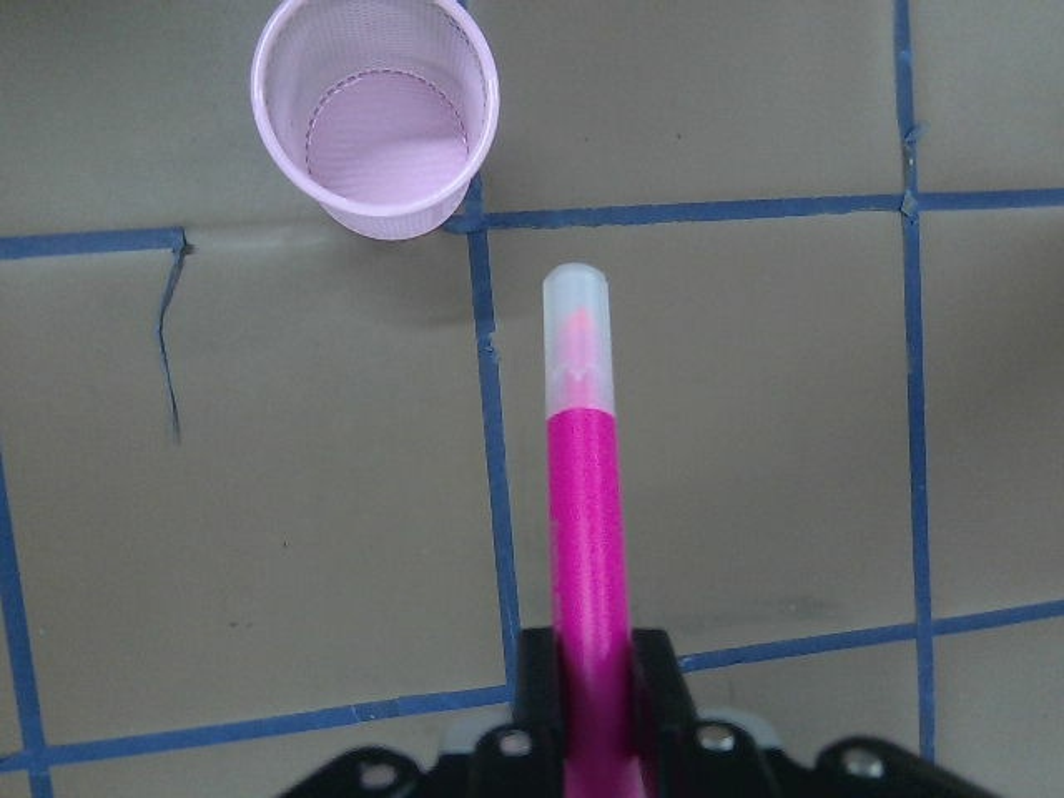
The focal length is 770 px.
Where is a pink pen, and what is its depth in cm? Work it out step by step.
Position in the image: (592, 624)
Endpoints: (553, 533), (622, 529)
Size in pixels = sqrt((622 - 553)**2 + (533 - 529)**2) = 69 px
Actual size ~ 1.4 cm
Distance = focal length * actual size / size in pixels = 770 * 1.4 / 69 = 15.6 cm
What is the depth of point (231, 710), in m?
0.39
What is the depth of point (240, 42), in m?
0.37
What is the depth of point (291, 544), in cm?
39.2
